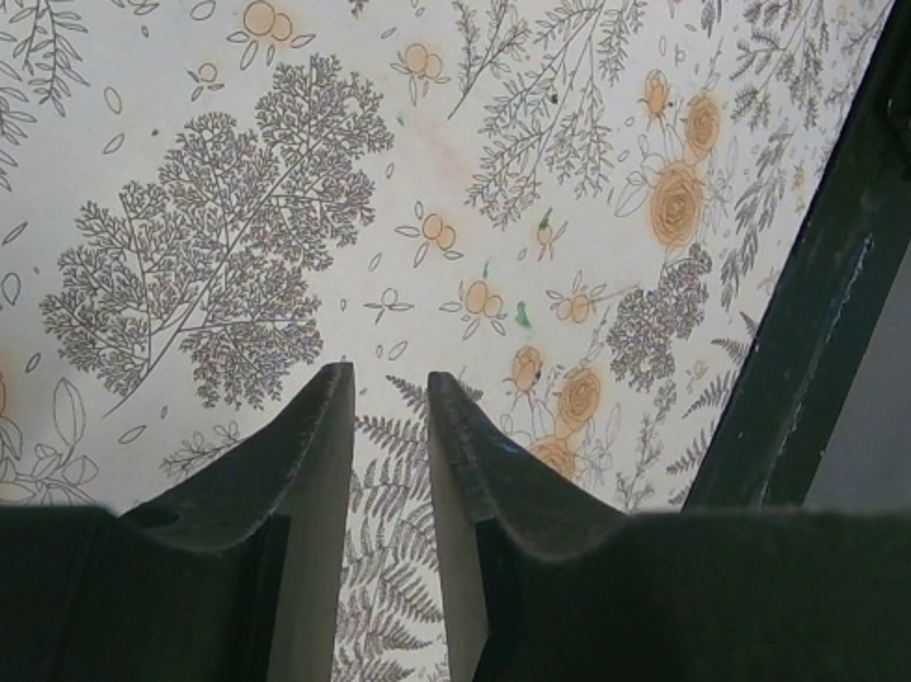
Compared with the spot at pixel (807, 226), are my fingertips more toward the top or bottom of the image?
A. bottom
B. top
A.
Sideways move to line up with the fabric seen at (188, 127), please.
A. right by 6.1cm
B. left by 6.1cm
B.
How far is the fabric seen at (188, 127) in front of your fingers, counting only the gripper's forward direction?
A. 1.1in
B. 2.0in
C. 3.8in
C.
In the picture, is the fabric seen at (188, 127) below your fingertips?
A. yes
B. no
B.
